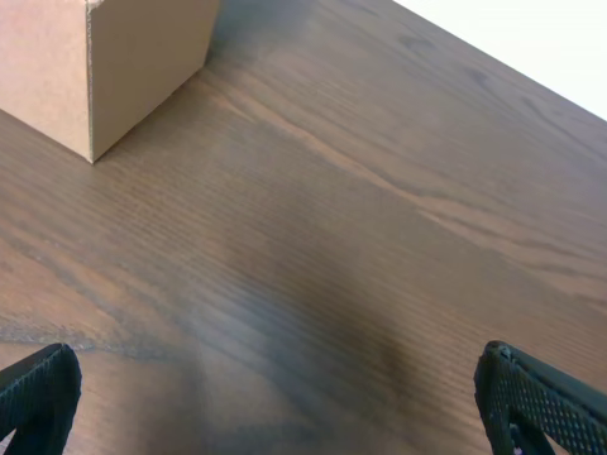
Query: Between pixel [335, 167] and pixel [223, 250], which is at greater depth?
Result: Pixel [335, 167] is farther.
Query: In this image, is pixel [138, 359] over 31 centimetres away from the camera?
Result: nope
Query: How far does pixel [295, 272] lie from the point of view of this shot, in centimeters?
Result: It's roughly 24.8 centimetres from the lens.
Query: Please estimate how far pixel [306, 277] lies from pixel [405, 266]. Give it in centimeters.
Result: That's roughly 7.6 centimetres.
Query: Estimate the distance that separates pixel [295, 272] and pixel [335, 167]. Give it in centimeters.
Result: My estimate is 10.2 centimetres.
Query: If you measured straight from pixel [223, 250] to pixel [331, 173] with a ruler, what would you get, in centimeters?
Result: About 11.2 centimetres.
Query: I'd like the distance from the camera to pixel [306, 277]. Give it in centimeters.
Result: Around 24.9 centimetres.
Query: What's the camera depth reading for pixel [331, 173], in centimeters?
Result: Estimated at 30.7 centimetres.
